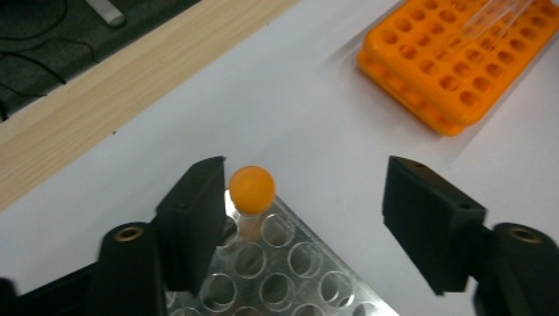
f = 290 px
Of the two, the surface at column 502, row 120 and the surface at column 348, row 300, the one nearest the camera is the surface at column 348, row 300.
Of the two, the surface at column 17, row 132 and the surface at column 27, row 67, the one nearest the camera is the surface at column 17, row 132.
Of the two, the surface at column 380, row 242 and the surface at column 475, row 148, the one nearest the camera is the surface at column 380, row 242.
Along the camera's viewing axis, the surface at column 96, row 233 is 23 centimetres out.
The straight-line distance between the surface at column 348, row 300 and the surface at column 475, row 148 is 22 centimetres.
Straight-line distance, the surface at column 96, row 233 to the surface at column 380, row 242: 24 centimetres.
